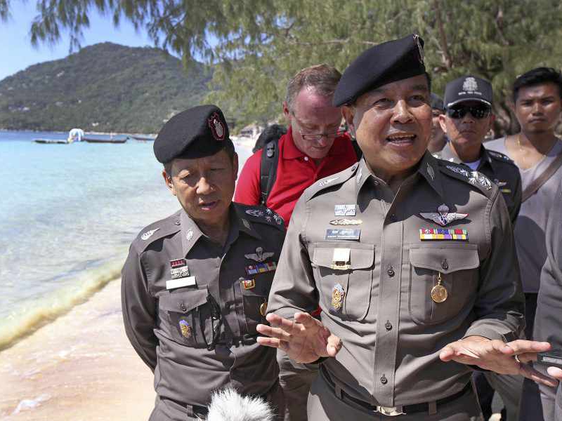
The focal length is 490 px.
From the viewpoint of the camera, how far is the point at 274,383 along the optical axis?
2.08 m

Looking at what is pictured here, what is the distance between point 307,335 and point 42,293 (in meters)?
6.68

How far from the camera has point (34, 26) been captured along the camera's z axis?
4.52 m

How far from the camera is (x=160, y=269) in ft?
6.50

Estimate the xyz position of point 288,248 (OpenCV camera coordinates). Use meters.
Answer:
(0.03, 0.14, 1.74)

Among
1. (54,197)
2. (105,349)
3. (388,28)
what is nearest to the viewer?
(105,349)

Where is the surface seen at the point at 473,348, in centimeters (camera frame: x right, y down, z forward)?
(52, 37, 133)

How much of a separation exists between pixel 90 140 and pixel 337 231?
78.4 meters

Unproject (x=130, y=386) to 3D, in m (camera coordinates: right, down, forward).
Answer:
(-1.19, 1.39, 3.84)

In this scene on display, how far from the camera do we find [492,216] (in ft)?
5.04

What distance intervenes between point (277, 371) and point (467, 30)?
31.8ft

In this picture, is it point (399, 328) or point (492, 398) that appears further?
point (492, 398)

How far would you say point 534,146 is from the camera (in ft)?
10.1

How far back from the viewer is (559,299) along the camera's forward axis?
1.81 metres

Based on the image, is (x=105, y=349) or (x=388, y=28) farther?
(x=388, y=28)

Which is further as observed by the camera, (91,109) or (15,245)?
(91,109)

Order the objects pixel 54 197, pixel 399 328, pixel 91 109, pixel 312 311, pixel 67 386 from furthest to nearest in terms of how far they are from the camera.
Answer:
pixel 91 109
pixel 54 197
pixel 67 386
pixel 312 311
pixel 399 328

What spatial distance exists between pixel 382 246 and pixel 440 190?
0.26 m

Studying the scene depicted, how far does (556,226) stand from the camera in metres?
1.80

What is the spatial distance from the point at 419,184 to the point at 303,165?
0.99 m

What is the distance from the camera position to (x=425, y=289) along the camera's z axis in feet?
4.93

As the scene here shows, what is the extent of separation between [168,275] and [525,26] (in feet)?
34.1

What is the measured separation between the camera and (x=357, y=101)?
5.33ft
